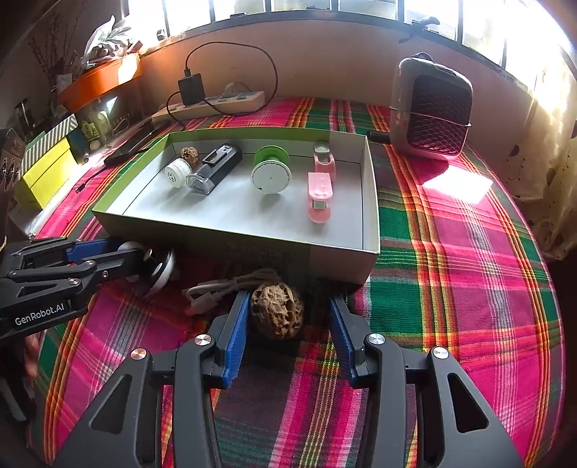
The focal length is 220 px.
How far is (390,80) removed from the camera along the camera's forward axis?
1.125 ft

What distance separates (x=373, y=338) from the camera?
0.252ft

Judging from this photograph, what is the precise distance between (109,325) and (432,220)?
0.933ft

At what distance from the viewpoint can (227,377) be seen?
2.53 inches

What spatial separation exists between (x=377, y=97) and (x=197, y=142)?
0.39m

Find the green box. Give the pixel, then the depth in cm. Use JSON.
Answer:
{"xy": [346, 259], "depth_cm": 11.8}

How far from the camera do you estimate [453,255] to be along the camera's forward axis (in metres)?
0.14

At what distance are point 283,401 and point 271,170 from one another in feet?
0.54

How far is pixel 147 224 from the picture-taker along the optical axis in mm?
135

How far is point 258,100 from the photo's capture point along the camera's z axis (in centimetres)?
36.1

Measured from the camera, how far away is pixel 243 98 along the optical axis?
34.8 cm

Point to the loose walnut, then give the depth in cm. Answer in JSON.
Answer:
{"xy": [276, 309], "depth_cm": 10.5}

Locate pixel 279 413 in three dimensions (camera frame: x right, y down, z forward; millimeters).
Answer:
(-4, 90, 91)

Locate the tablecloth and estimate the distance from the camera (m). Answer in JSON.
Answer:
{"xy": [450, 252], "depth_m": 0.147}

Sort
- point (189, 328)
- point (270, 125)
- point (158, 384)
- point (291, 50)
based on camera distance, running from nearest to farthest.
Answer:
point (158, 384)
point (189, 328)
point (270, 125)
point (291, 50)

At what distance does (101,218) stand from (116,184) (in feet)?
0.14

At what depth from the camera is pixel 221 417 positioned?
0.09 metres

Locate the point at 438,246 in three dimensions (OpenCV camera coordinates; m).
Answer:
(0.124, 0.004, 0.152)

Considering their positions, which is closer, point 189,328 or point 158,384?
point 158,384

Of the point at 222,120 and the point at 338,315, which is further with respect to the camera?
the point at 222,120
